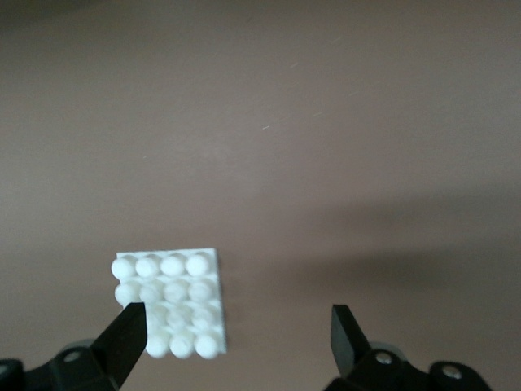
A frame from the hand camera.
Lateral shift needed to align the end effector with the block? Approximately 9 cm to the left.
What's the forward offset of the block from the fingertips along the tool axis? 20 cm or so.
